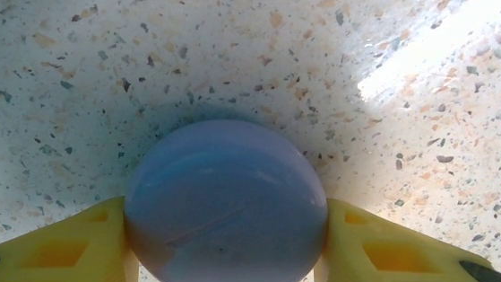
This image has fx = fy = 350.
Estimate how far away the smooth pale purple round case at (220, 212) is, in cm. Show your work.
True size ≈ 4.5 cm
Edge pixels: (125, 212), (326, 212)
Apparent size = 326 - 125 = 201 px
Distance from the camera = focal length · true size / apparent size = 350 · 4.5 / 201 = 7.8 cm
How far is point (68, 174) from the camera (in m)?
0.098
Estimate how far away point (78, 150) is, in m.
0.095
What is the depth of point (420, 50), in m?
0.080
